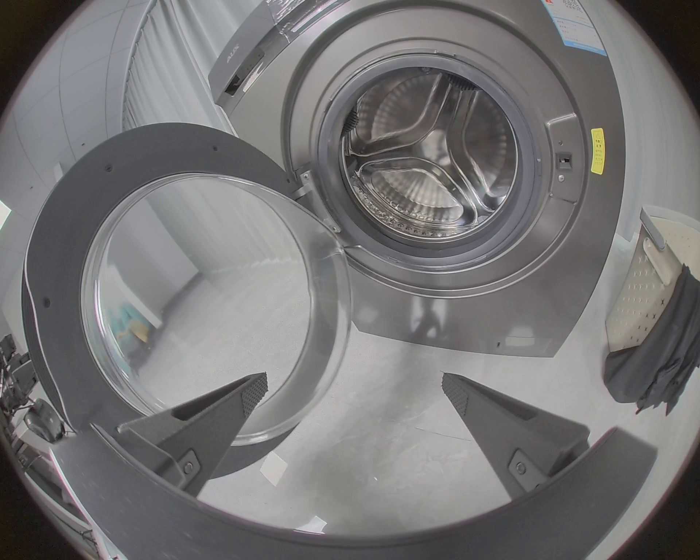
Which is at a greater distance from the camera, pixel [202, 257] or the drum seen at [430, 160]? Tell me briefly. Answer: Pixel [202, 257] is further away.
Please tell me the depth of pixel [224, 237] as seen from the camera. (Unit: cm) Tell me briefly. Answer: 167.5 centimetres from the camera.
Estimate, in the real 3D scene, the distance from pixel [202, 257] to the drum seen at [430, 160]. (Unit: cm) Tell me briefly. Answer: approx 305.9 centimetres
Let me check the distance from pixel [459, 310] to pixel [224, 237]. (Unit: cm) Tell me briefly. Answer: 204.9 centimetres or so.
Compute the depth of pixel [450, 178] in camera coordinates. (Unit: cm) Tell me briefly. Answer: Looks like 43.0 centimetres.
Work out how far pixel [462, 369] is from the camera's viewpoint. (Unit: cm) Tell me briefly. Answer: I'd estimate 42.1 centimetres.
